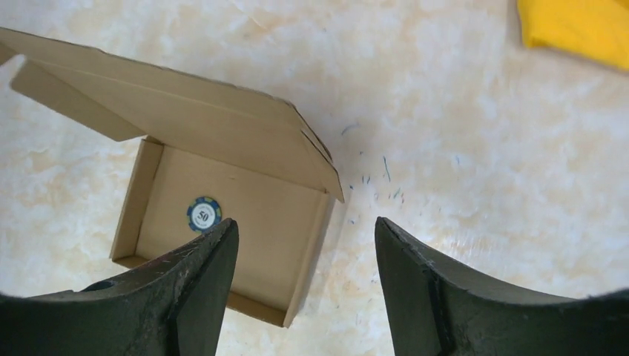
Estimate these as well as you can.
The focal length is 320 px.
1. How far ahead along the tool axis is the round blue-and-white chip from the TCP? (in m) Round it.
0.12 m
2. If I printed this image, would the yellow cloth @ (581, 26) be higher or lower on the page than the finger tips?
Higher
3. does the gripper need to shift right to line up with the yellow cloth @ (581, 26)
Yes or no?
Yes
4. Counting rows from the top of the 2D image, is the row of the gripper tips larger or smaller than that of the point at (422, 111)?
Larger
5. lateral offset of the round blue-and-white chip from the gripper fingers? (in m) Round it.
0.11 m to the left
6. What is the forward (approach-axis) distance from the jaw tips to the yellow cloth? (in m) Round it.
0.18 m
